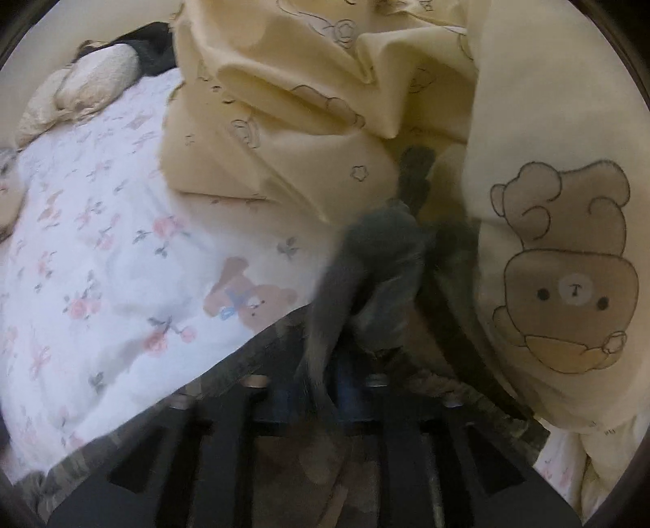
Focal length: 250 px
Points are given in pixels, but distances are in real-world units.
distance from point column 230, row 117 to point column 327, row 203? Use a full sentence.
distance from point column 230, row 117 to point column 327, row 203 is roughly 8.0 centimeters
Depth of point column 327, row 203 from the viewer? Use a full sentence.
The z-distance from the camera to point column 327, row 203 is 14.9 centimeters.
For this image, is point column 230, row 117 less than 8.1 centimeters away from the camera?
No.
